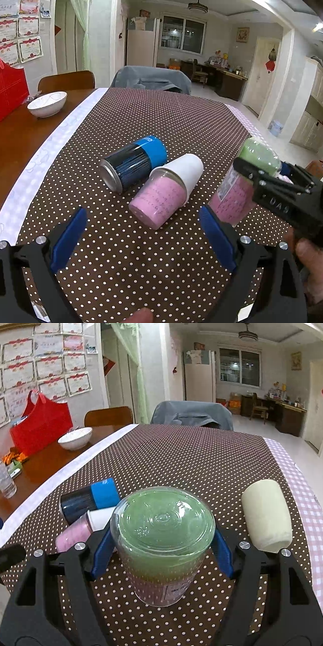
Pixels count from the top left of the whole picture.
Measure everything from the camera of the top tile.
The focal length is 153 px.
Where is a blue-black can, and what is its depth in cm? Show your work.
Pixel: (133, 163)
Endpoints: (124, 147), (143, 179)
Apparent size = √((143 - 124)² + (179 - 147)²) = 37 px
True size ≈ 6.2 cm
Depth = focal length · true size / apparent size = 153 · 6.2 / 37 = 25.6 cm
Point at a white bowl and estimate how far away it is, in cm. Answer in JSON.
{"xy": [48, 107], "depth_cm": 42.3}
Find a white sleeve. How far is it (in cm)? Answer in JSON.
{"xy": [188, 173], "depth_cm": 22.5}
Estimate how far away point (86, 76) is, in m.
0.777
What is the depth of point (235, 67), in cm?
314.5
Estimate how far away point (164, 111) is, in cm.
51.4
